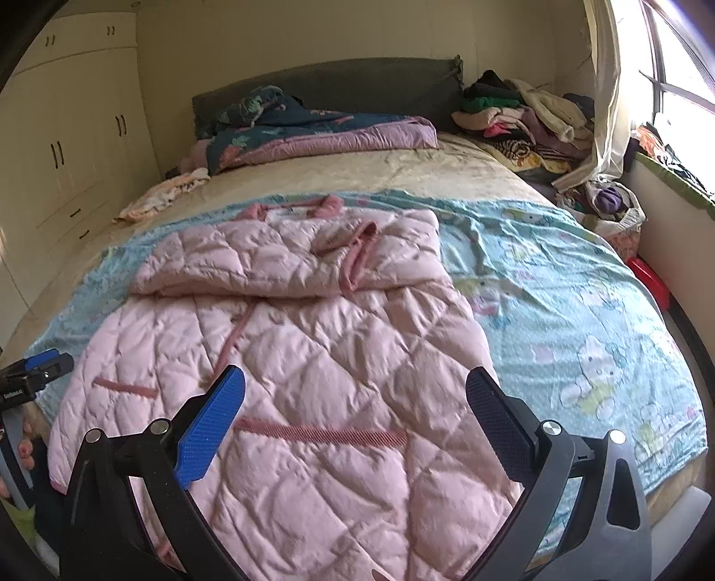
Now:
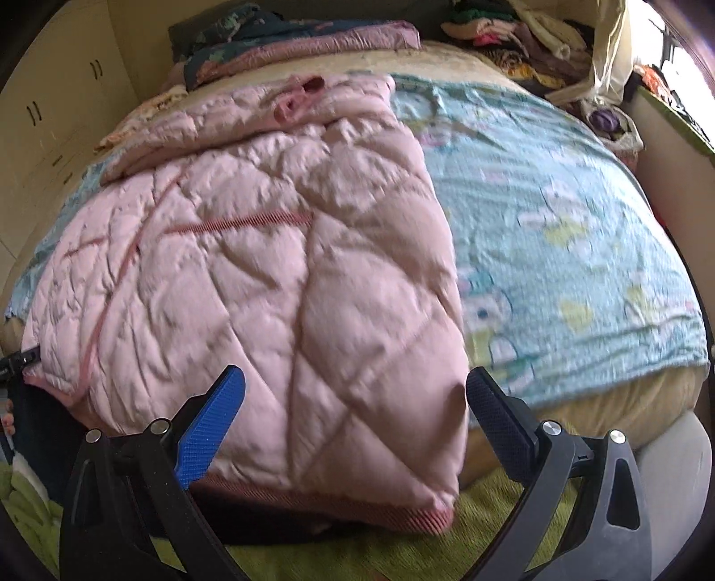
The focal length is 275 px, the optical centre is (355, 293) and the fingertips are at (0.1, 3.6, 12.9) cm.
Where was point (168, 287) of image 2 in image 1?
[272, 494]
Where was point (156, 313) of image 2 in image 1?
[265, 519]
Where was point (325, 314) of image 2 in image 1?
[434, 529]
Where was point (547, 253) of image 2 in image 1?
[581, 425]
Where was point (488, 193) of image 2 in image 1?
[539, 376]
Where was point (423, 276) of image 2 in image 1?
[498, 485]
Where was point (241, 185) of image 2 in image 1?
[324, 386]
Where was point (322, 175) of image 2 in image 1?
[411, 390]
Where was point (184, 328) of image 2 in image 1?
[306, 539]
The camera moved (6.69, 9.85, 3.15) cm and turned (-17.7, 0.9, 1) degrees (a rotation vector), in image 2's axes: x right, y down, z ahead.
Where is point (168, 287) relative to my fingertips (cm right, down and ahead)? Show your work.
Match in image 1: (272, 494)
Lens distortion: too large to triangulate
Depth ≈ 15.4 cm
Right of the camera ≈ -12.6 cm
Down from the camera ≈ -0.4 cm
From the fingertips = (right, down, depth) - fingertips = (-12.6, -0.4, 15.4) - (0.1, 3.6, 12.9) = (-12.7, -4.0, 2.5) cm
If I closed now, would that point be between the fingertips? no
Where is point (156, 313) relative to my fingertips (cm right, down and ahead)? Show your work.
Match in image 1: (265, 519)
Lens distortion: too large to triangulate
Depth ≈ 14.5 cm
Right of the camera ≈ -13.1 cm
Down from the camera ≈ 1.3 cm
From the fingertips = (right, down, depth) - fingertips = (-13.1, 1.3, 14.5) - (0.1, 3.6, 12.9) = (-13.2, -2.3, 1.6) cm
If I closed now, would that point be between the fingertips? no
